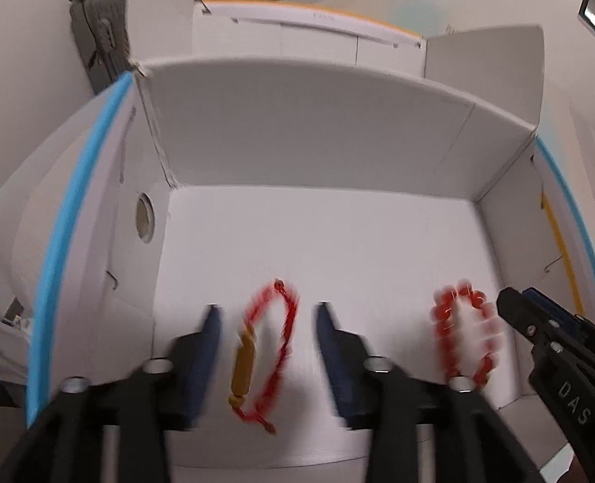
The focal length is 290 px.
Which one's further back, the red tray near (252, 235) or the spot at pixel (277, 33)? Not visible.
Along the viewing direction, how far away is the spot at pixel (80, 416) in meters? About 0.047 m.
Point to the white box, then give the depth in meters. (316, 126), 0.187 m
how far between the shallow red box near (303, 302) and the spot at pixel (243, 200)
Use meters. Can't see any shallow red box.
